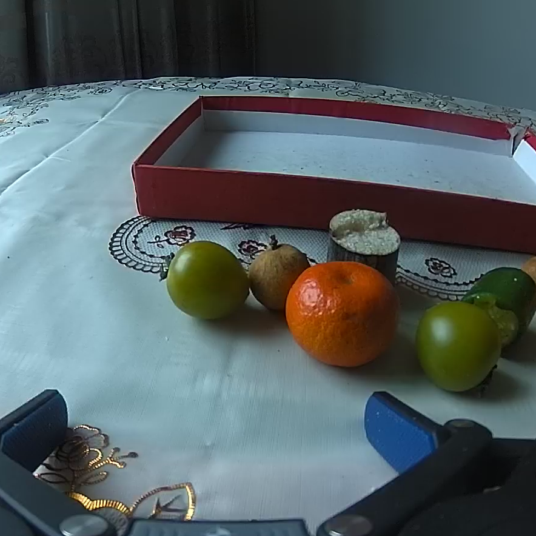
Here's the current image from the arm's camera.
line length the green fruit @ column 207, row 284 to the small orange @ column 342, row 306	2.2 inches.
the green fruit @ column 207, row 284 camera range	7.3 inches.
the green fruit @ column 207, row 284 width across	1.3 inches.
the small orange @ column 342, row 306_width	1.7 inches.
